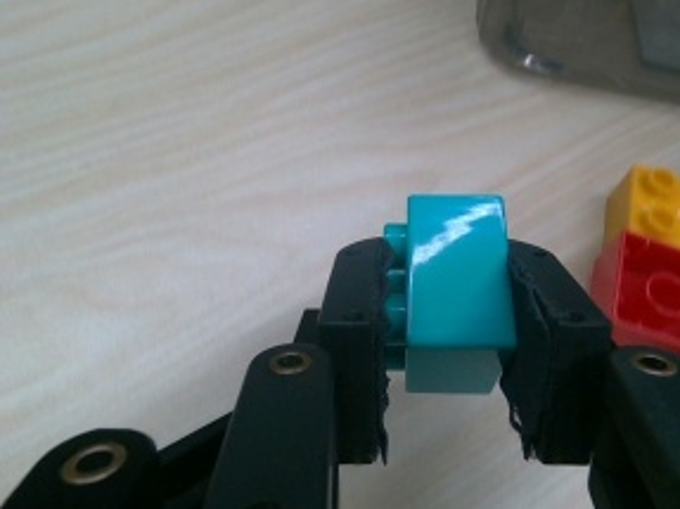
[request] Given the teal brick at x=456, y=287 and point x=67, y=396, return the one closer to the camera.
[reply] the teal brick at x=456, y=287
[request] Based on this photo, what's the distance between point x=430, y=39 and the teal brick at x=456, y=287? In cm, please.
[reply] ~15.8cm
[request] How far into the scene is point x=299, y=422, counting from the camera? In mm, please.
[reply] ~61mm
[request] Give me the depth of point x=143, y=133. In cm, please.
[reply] ~18.6cm
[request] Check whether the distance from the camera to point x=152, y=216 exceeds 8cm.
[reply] yep
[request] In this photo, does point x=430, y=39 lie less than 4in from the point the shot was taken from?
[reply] nope
